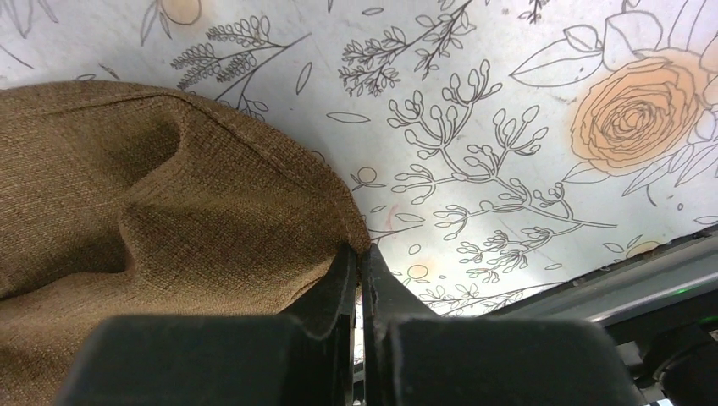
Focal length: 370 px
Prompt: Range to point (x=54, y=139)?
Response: Approximately 12.8 cm

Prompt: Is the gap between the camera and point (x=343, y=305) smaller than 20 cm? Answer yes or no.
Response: Yes

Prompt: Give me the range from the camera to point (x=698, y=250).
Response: Approximately 15.3 cm

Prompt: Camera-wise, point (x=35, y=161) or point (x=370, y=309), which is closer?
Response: Point (x=370, y=309)

